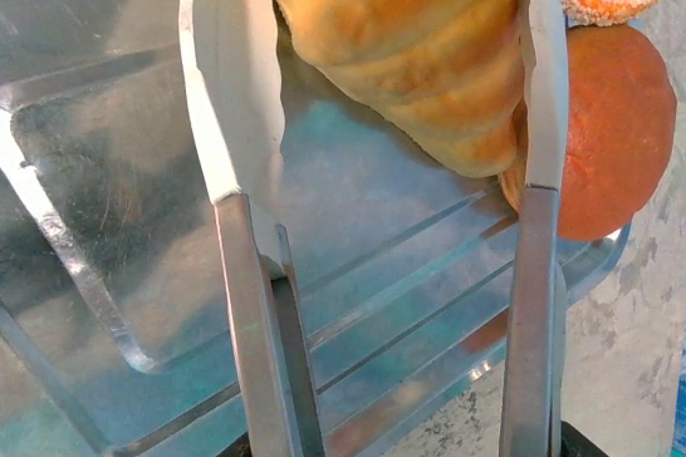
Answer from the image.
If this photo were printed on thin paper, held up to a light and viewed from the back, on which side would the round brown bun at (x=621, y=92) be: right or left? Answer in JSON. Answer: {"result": "left"}
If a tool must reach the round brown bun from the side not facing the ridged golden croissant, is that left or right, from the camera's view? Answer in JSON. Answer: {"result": "right"}
